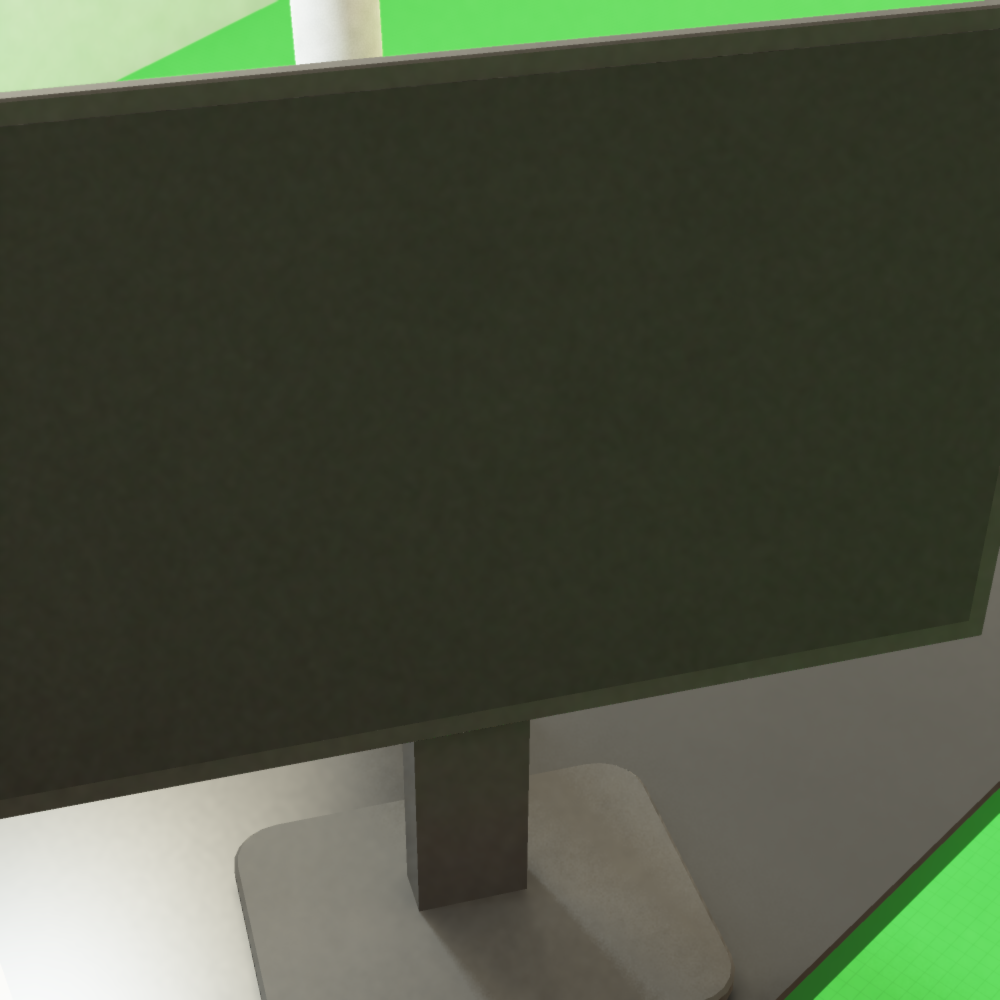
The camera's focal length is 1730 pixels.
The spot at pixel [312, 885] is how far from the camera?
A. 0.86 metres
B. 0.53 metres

A

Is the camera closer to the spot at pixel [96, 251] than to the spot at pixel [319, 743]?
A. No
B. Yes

B

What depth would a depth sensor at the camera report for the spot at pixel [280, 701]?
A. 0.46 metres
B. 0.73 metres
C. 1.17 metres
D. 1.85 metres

B

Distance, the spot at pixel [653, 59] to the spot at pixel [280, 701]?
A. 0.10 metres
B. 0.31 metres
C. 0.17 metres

B

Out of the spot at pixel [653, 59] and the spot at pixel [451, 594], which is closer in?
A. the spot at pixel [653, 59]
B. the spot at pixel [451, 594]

A

